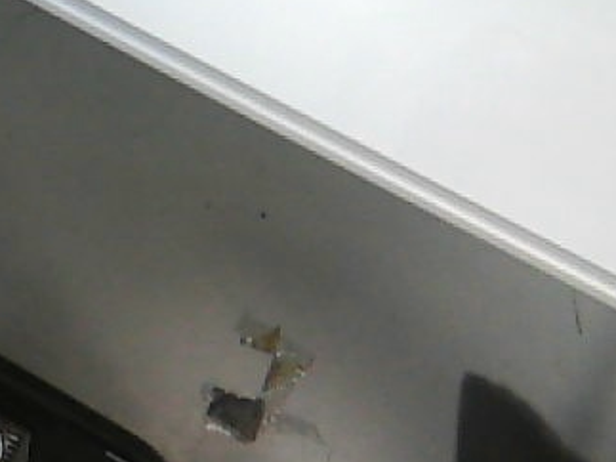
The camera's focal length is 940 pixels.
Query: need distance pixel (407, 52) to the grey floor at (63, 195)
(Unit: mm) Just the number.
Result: 764
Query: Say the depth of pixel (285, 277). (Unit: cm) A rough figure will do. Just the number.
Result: 109
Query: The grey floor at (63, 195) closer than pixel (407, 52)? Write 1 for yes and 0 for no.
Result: 0
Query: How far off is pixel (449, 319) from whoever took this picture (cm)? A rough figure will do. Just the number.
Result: 110
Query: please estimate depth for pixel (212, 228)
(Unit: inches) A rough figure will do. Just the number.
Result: 43
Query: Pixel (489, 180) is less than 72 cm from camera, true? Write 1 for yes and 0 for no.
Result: 1
